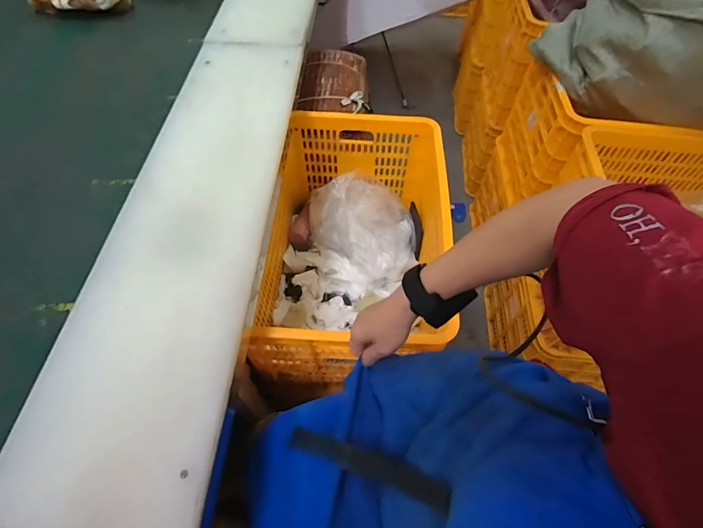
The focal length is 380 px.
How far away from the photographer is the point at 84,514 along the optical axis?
427mm

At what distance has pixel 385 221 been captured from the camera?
1066 mm

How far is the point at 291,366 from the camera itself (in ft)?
2.697

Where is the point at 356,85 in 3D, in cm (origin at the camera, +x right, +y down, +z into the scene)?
(1.7, -51.8, 111.3)

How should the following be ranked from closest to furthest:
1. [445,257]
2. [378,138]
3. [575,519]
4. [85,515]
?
[575,519], [445,257], [85,515], [378,138]

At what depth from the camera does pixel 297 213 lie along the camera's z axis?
116.6 centimetres

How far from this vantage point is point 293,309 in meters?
0.923

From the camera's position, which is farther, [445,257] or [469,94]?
[469,94]

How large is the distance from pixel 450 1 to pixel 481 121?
49.5 cm

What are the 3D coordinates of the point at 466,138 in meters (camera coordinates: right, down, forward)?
(0.518, -0.563, 1.699)

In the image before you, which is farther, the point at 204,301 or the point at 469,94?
the point at 469,94

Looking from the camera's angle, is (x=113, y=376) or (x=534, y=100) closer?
(x=113, y=376)

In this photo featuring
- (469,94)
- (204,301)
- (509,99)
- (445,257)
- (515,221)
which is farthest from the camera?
(469,94)

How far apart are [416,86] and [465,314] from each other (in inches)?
51.84

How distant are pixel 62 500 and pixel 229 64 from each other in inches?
33.37

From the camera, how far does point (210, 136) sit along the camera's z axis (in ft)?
2.538

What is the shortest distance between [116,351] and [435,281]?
0.424 metres

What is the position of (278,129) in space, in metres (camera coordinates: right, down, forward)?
(-0.149, -0.274, 0.790)

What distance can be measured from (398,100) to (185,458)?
1938 mm

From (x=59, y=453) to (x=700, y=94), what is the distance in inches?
50.64

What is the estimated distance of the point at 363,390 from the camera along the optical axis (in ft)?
1.545

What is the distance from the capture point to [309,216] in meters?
1.093

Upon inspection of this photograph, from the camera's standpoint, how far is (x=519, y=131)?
1197 millimetres
